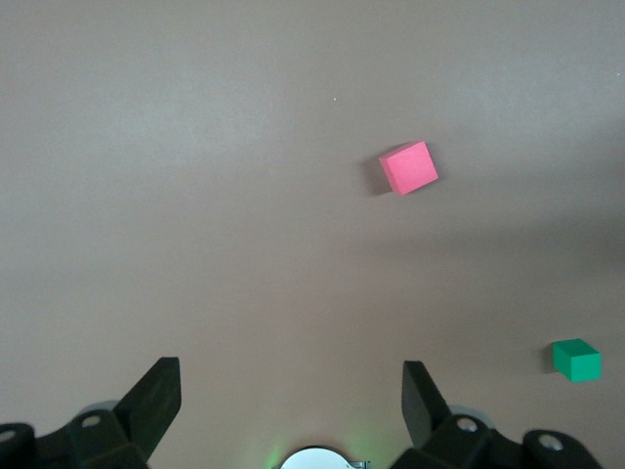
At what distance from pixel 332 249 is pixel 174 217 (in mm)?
266

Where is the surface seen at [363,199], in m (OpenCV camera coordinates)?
(0.078, -0.063, 0.615)

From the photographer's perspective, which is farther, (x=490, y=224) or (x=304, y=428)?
(x=304, y=428)

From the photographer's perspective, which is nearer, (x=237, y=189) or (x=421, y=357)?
(x=237, y=189)

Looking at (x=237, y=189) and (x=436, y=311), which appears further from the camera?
(x=436, y=311)

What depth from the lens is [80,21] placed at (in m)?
0.55

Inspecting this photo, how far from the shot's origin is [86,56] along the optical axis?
1.853ft

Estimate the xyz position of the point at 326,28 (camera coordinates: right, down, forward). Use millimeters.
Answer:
(16, -311, 557)

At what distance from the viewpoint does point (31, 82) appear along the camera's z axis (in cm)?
57.3

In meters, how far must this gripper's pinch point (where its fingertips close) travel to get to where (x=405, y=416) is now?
0.05

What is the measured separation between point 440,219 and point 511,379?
336mm

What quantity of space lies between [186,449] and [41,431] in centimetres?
27.3

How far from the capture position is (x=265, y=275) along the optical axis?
644 mm

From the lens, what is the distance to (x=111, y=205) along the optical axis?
2.021 feet

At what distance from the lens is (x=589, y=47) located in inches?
22.22

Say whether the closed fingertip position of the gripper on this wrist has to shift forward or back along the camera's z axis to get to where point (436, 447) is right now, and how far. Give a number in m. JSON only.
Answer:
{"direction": "back", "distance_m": 0.061}

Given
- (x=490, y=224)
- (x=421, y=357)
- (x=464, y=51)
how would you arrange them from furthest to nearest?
(x=421, y=357), (x=490, y=224), (x=464, y=51)

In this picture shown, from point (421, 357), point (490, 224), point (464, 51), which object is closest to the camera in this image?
point (464, 51)

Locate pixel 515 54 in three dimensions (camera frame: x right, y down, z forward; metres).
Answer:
(0.301, -0.278, 0.566)

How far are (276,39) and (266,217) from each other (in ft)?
0.89

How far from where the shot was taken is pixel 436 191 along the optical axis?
2.010ft

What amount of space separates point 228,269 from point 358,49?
0.40 meters

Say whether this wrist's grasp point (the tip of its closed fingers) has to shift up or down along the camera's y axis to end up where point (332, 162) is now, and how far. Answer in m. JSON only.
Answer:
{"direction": "up", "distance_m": 0.183}

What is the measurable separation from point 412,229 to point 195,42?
443mm

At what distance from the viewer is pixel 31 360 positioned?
67.8cm

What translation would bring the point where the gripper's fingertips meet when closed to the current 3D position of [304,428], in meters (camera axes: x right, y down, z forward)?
(-0.011, 0.297, 0.548)

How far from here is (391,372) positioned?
2.254 feet
